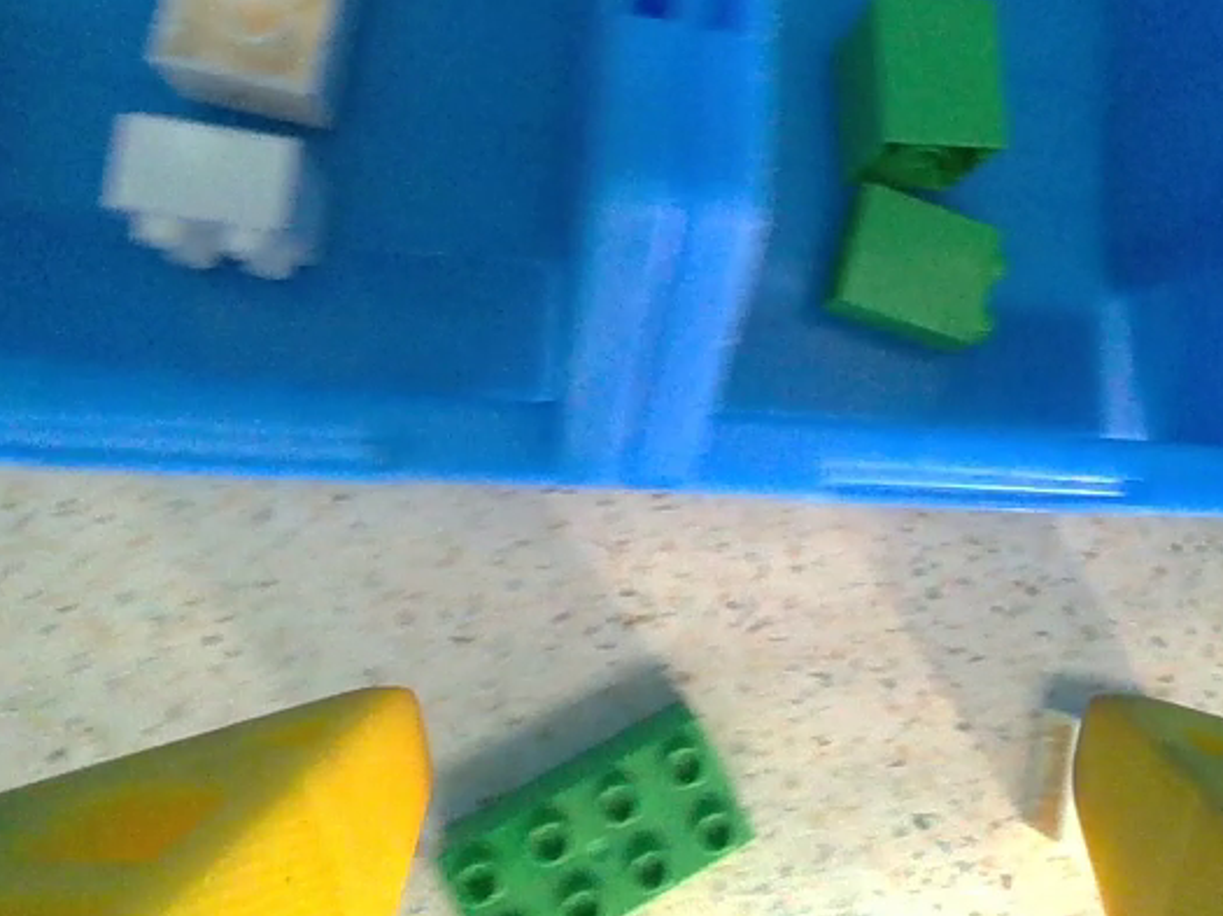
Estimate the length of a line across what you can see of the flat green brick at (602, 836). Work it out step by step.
Real size ≈ 6.2 cm
Opposite edges: (459, 914), (723, 771)
Apparent size = √((723 − 459)² + (914 − 771)²) = 300 px
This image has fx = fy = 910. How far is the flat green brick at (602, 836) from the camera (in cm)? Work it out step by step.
Depth = focal length × real size / apparent size = 910 × 6.2 / 300 = 18.8 cm
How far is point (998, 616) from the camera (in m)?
0.24
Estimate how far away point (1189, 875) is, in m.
0.07
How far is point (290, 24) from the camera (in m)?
0.19
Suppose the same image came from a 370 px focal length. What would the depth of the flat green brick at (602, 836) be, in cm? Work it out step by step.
Depth = focal length × real size / apparent size = 370 × 6.2 / 300 = 7.6 cm
